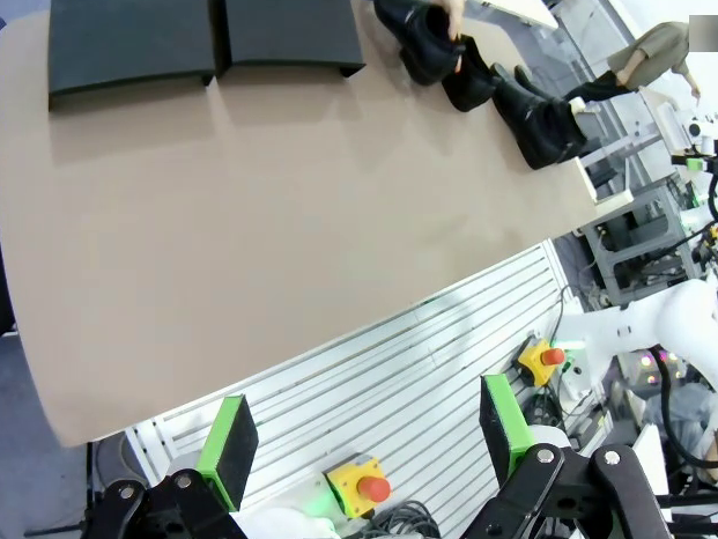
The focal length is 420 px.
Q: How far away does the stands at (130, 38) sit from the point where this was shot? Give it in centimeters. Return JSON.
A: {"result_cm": 40.0}
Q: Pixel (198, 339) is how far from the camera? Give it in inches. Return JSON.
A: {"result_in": 17.4}
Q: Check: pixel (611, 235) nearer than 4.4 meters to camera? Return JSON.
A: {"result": true}
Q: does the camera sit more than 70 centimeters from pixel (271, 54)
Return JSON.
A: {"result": false}
